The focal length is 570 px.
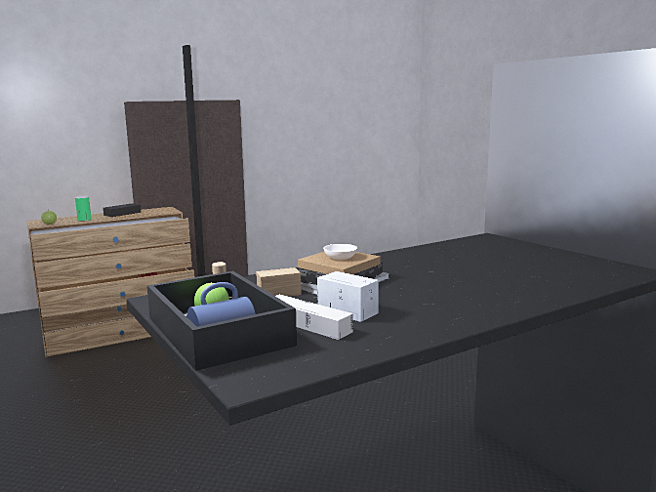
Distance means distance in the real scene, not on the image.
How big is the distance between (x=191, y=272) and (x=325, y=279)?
1.79m

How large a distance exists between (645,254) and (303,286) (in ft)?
3.04

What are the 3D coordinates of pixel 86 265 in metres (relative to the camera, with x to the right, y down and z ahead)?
(-1.155, 0.092, 2.649)

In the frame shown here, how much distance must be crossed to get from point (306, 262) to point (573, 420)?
1045mm

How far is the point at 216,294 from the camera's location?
45.92 inches

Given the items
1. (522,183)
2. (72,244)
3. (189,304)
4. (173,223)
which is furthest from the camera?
(173,223)

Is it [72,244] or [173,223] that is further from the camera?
[173,223]

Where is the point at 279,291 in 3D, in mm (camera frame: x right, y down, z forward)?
(-116, 108, 1343)

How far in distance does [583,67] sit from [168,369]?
2092 millimetres

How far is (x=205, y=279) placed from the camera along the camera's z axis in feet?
4.12

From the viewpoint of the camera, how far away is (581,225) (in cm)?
170.6

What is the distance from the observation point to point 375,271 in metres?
1.45

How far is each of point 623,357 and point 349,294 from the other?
3.087 ft

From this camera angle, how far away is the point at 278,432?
6.994 ft

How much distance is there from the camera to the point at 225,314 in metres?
1.05

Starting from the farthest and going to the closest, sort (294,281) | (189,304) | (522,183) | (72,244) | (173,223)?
(173,223)
(72,244)
(522,183)
(294,281)
(189,304)

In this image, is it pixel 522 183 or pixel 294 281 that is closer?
pixel 294 281

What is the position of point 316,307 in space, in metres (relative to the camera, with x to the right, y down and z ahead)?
(-0.024, 0.127, 1.156)

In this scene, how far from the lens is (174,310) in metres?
1.04

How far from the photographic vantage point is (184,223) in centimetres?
284.5

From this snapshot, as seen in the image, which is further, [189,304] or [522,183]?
[522,183]

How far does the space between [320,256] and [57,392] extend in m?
1.64

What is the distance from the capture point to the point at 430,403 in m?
2.35
